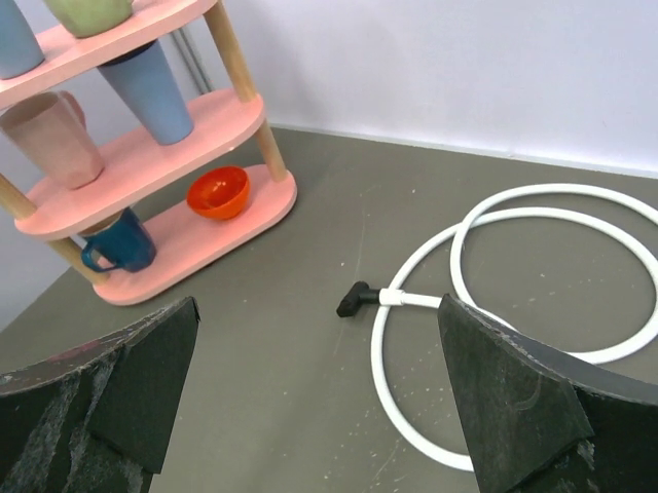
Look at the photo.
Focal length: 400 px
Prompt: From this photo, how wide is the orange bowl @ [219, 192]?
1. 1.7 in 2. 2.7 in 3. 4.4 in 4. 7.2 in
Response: 3.

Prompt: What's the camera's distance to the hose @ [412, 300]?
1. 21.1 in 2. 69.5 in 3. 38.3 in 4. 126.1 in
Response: 1.

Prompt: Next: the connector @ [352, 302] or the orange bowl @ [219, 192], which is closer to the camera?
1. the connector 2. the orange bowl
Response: 1.

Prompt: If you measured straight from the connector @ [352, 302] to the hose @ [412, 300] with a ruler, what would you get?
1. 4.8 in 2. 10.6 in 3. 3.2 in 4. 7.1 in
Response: 3.

